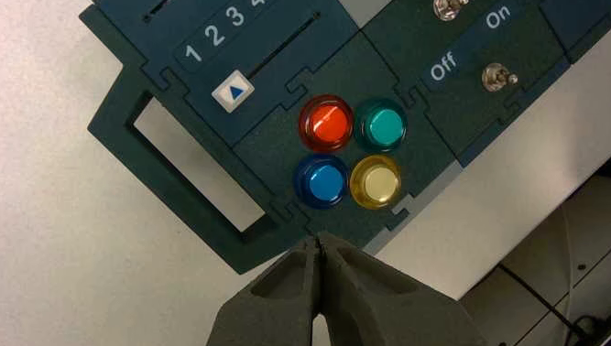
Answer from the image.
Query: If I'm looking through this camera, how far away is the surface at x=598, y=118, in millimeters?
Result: It's about 384 mm away.
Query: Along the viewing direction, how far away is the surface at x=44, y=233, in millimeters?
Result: The depth is 284 mm.
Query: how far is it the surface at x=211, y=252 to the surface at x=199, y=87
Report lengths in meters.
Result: I'd say 0.153 m.
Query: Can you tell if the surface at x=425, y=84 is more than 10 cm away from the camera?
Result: yes
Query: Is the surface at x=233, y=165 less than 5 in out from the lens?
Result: no
